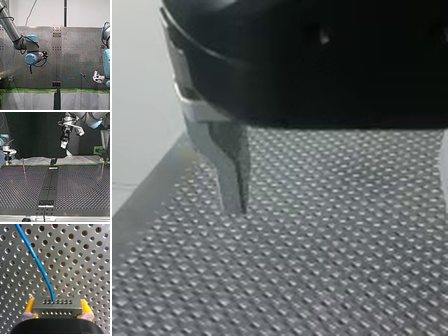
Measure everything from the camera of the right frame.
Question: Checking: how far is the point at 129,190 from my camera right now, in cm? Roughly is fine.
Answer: Approx. 198 cm.

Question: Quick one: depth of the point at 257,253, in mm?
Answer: Approx. 626 mm.

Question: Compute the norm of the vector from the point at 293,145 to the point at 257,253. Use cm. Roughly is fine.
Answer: Approx. 24 cm.

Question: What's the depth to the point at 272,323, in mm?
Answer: Approx. 538 mm.

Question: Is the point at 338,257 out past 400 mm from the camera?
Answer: Yes.

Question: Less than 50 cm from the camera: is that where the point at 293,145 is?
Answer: No.

